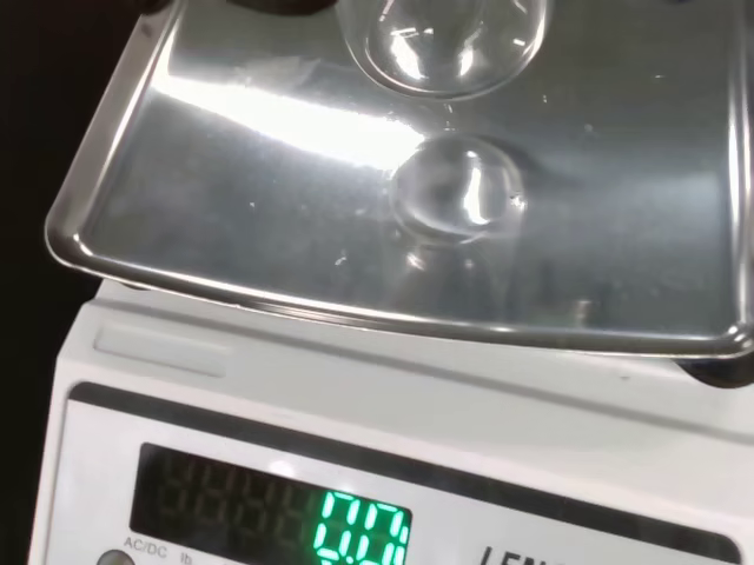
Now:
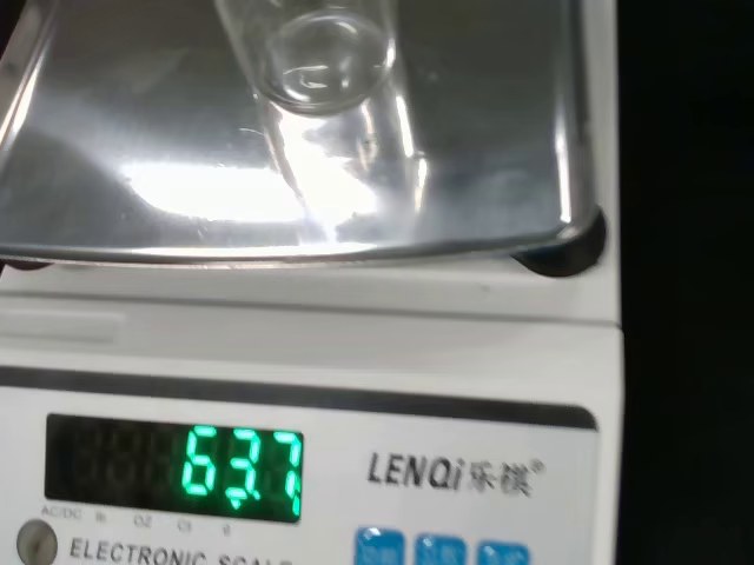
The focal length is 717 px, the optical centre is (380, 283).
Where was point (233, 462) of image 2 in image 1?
[329, 521]
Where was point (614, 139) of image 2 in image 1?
out of view
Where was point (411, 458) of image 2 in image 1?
[529, 560]
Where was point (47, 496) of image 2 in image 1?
[132, 528]
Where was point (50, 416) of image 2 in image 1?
[144, 445]
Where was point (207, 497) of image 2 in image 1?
[298, 553]
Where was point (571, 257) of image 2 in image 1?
[737, 367]
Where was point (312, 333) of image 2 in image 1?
[429, 401]
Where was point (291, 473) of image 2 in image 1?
[390, 545]
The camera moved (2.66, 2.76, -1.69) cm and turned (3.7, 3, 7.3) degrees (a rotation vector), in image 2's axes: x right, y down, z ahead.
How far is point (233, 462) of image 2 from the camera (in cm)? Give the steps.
Match in image 1: (329, 521)
Lens distortion: small
Without the rotation = (329, 521) rotated by (-3.7, -3, -7.3) degrees = (324, 582)
Parallax in y = 582 - 462 = 120 px
Pixels from centre = 582 - 283 = 299 px
Depth = (focal length * move down - pixels from centre * move ahead) / parallax = (717 * 2.76 - 299 * (-1.69)) / 120 = (1978.92 - (-505.31)) / 120 = 2484.23 / 120 = 20.7 cm
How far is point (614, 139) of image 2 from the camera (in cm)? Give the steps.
Match in image 1: out of view, so can't triangulate
Estimated depth ≈ 22.4 cm
